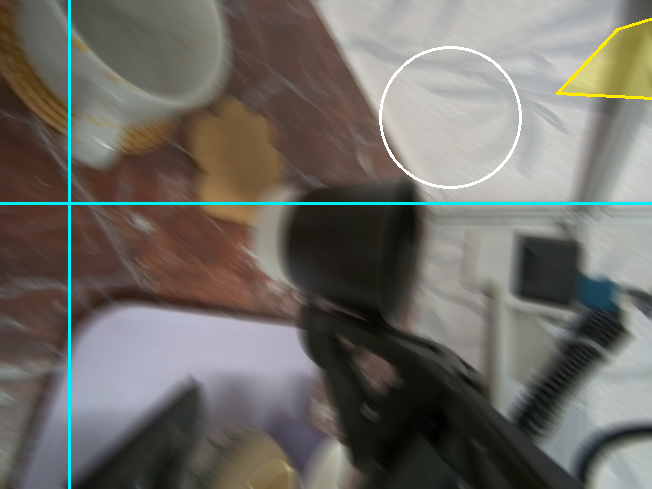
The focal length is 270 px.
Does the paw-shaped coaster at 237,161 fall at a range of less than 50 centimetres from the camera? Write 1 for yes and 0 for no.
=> 1
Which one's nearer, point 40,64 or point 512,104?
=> Point 40,64.
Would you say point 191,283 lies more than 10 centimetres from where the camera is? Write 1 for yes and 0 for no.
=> 1
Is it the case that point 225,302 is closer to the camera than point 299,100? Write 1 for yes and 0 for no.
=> 1
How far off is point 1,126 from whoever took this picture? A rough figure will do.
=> 17 centimetres.
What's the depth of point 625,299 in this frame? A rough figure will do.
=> 13 centimetres.
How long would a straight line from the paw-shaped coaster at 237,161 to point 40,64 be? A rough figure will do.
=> 16 centimetres.
